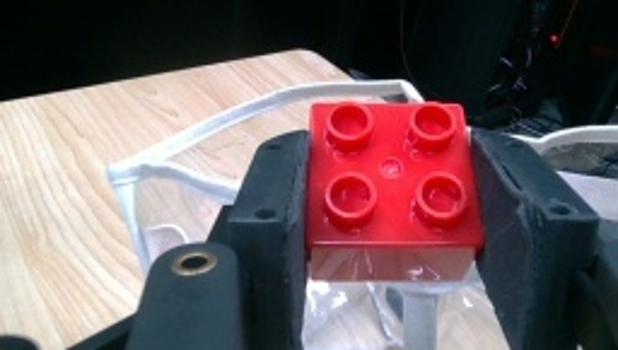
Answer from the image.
What distance separates the red four-stud brick located at (392, 191) from the camera, in cm? Return JSON.
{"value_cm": 10.0}
Guess how far the surface at (177, 199) is from the lens. (in cm) Return JSON.
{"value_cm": 26.9}
The red four-stud brick located at (392, 191) to the surface at (170, 112), how far, in cm? Return JSON.
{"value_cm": 49.7}
What's the spatial distance between the surface at (534, 129) and the surface at (177, 199), in cm? Return JSON.
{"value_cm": 195.0}
